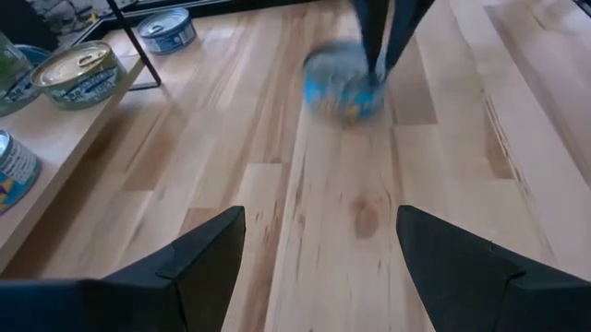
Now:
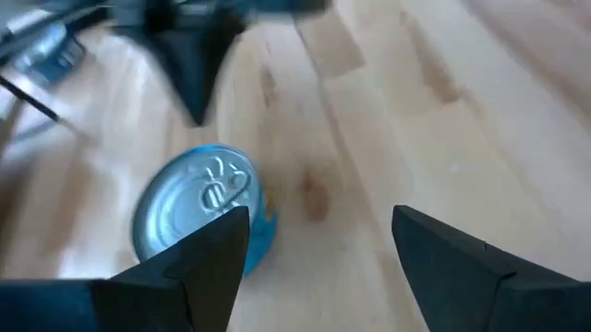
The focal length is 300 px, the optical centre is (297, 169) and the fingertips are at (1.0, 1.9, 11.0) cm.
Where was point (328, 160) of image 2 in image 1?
[384, 190]
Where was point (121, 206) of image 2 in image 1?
[199, 172]
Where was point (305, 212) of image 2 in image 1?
[354, 228]
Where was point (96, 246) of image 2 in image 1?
[172, 200]
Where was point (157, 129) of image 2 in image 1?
[244, 118]
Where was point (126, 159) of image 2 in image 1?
[212, 133]
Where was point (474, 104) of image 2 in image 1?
[524, 186]
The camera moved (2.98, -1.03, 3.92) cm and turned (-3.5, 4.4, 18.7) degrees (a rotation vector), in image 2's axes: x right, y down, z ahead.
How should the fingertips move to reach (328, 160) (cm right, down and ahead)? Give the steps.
Match in image 1: (384, 190)
Lens distortion: small
Corrected for the turn = (384, 190) rotated by (3.5, -4.4, -18.7) degrees = (359, 147)
Disparity in x = 359 − 328 = 31 px
Pixels from centre = 359 − 297 = 62 px
Depth = (focal length × move right − pixels from centre × move ahead) ÷ disparity = (300 × 2.98 − 62 × 3.92) ÷ 31 = (894 − 243.04) ÷ 31 = 650.96 ÷ 31 = 21.0 cm
Right of the camera = (x − centre x) × depth ÷ focal length = (328 − 297) × 21.0 ÷ 300 = 2.2 cm
Down from the camera = (y − centre y) × depth ÷ focal length = (160 − 169) × 21.0 ÷ 300 = -0.6 cm
Offset = (right, down, depth) − fingertips = (2.2, -0.6, 21.0) − (1.0, 1.9, 11.0) = (1.2, -2.5, 10.0) cm
Would closing now pinch that exact spot? no
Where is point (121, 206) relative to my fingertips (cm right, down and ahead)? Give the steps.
Match in image 1: (199, 172)
Lens distortion: small
Corrected for the turn = (199, 172) rotated by (3.5, -4.4, -18.7) degrees = (177, 190)
Disparity in x = 177 − 121 = 56 px
Pixels from centre = 177 − 297 = -120 px
Depth = (focal length × move right − pixels from centre × move ahead) ÷ disparity = (300 × 2.98 − (-120) × 3.92) ÷ 56 = (894 − (-470.4)) ÷ 56 = 1364.4 ÷ 56 = 24.4 cm
Right of the camera = (x − centre x) × depth ÷ focal length = (121 − 297) × 24.4 ÷ 300 = -14.3 cm
Down from the camera = (y − centre y) × depth ÷ focal length = (206 − 169) × 24.4 ÷ 300 = 3.0 cm
Offset = (right, down, depth) − fingertips = (-14.3, 3.0, 24.4) − (1.0, 1.9, 11.0) = (-15.3, 1.1, 13.4) cm
Would closing now pinch that exact spot? no
